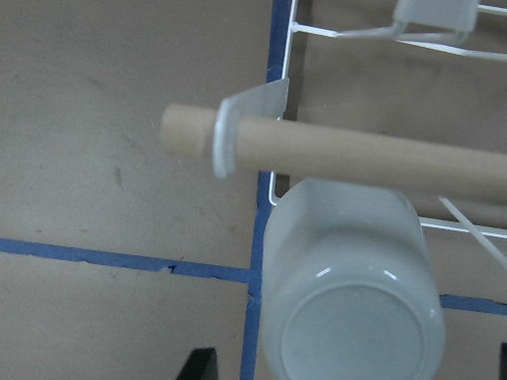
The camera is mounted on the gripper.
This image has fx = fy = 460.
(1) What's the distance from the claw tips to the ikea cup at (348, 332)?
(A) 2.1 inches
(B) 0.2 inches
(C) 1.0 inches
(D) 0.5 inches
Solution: C
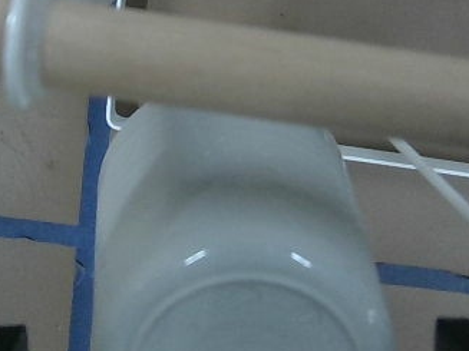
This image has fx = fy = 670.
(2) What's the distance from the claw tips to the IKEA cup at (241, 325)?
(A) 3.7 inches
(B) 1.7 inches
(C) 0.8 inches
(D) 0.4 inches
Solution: B
